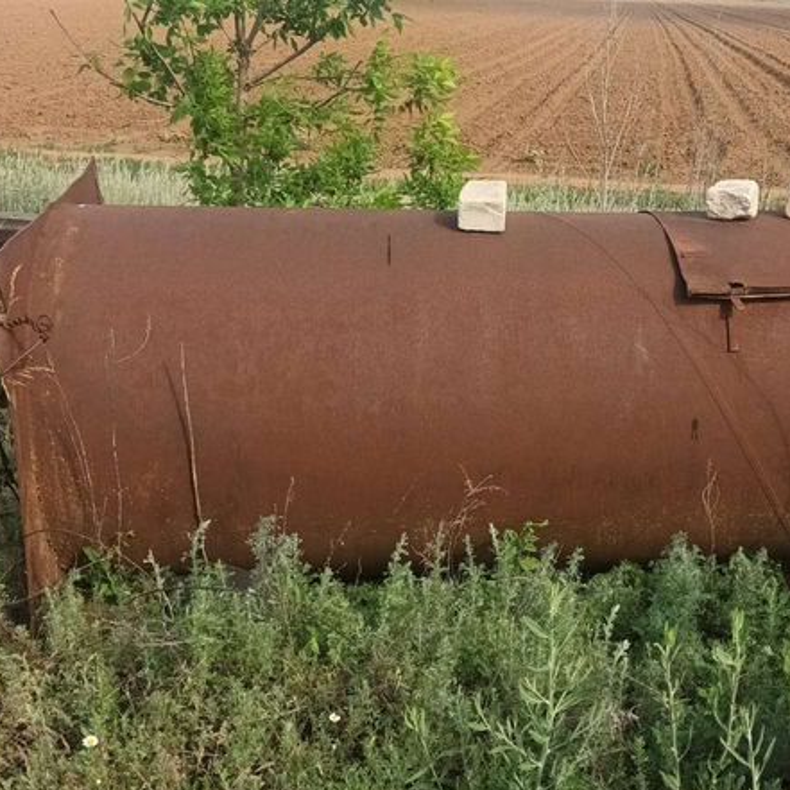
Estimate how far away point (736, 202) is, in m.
3.70
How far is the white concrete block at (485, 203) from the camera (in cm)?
354.3
